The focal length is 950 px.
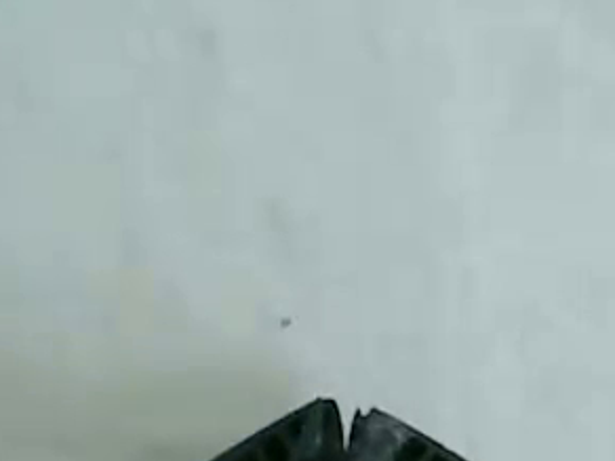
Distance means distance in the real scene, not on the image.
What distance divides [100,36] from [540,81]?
6.4 centimetres

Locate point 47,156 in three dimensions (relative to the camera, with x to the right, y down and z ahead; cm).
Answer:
(-3.5, -1.0, 13.3)

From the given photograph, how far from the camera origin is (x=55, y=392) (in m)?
0.130

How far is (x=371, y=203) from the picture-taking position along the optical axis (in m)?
0.139

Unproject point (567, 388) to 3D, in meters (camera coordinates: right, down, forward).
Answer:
(0.039, 0.024, 0.142)

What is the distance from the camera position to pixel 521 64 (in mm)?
144

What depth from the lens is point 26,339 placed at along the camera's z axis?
130 mm

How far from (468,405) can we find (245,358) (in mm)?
34

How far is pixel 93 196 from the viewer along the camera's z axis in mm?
133

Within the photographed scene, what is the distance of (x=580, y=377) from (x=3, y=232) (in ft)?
0.280

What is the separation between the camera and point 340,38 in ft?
0.459

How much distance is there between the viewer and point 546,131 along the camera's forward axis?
0.472 feet

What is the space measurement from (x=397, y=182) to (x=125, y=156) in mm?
38

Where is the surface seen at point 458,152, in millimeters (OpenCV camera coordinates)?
(22, -11, 141)

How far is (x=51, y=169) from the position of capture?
0.133m

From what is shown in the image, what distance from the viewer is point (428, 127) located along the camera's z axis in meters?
0.141

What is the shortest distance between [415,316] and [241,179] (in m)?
0.032
